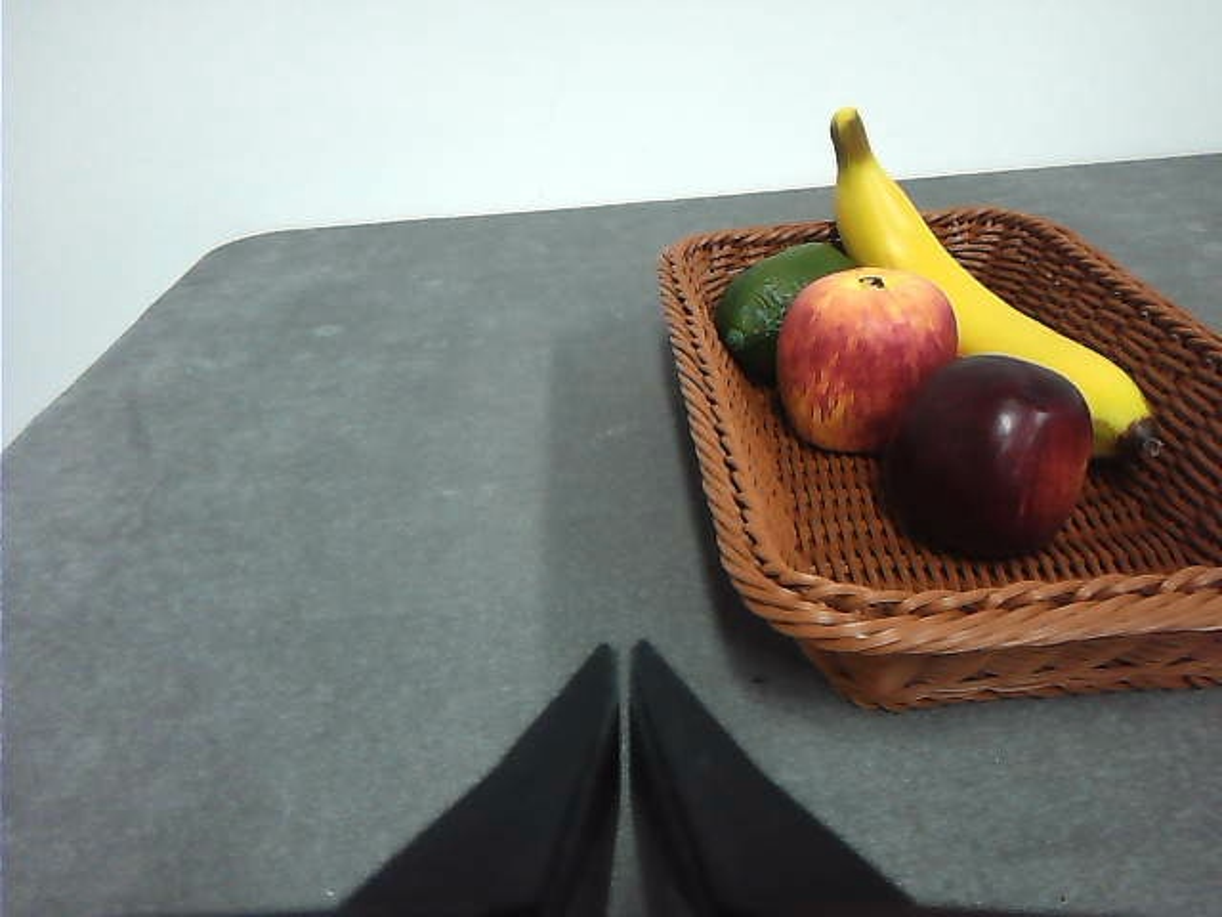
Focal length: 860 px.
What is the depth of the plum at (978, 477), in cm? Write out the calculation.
Actual span ≈ 6.6 cm
Opposite edges: (946, 550), (1030, 364)
Span in the image = √((1030 − 946)² + (550 − 364)²) = 204 px
Depth = focal length × actual span ÷ span in the image = 860 × 6.6 ÷ 204 = 27.8 cm
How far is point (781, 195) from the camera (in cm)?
70.4
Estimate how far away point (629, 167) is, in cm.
69.4
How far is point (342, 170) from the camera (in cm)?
67.7
